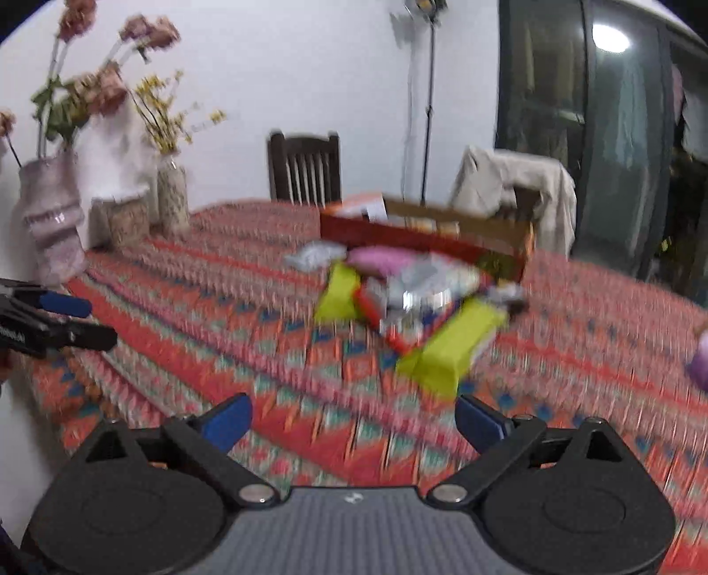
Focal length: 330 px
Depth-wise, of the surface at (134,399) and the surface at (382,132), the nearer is the surface at (134,399).
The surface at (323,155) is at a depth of 122 cm.
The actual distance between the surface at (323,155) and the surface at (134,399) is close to 123 cm.
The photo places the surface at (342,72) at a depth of 114 cm.
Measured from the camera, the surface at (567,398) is 25 cm away.
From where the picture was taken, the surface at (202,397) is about 24 cm away.
